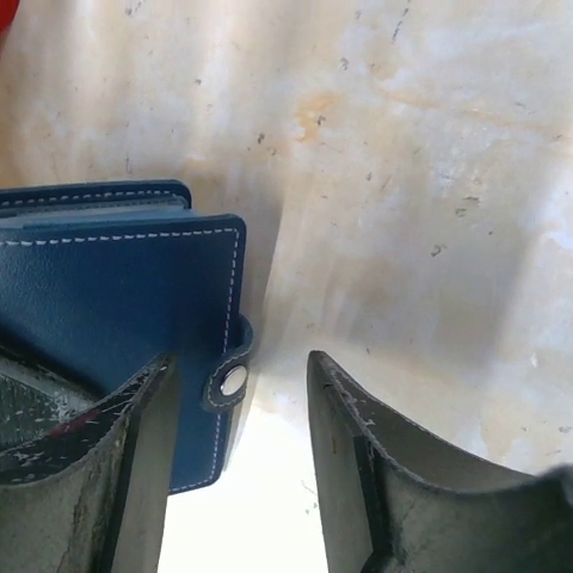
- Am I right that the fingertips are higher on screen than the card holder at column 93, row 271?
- No.
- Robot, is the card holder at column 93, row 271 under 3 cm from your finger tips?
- No.
